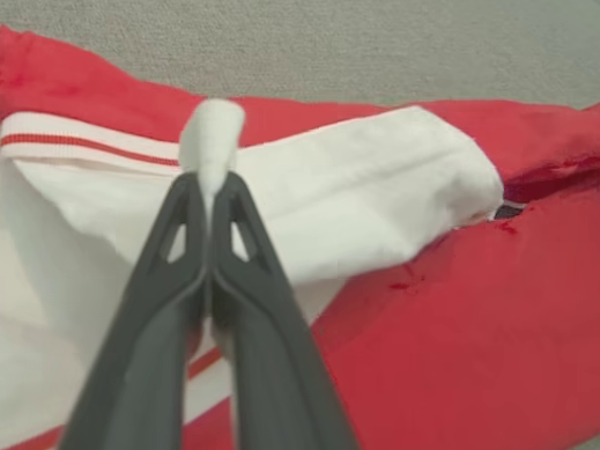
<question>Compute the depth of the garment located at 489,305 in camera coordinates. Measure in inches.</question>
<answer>Roughly 9.1 in.</answer>
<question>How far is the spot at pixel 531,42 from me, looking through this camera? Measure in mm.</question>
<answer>Close to 437 mm.</answer>
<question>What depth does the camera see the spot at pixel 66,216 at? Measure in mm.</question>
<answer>Maybe 144 mm.</answer>
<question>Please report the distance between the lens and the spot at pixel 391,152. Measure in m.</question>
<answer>Estimated at 0.174 m.</answer>
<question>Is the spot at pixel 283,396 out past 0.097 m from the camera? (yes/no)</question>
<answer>no</answer>
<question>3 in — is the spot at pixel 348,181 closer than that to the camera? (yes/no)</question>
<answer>no</answer>
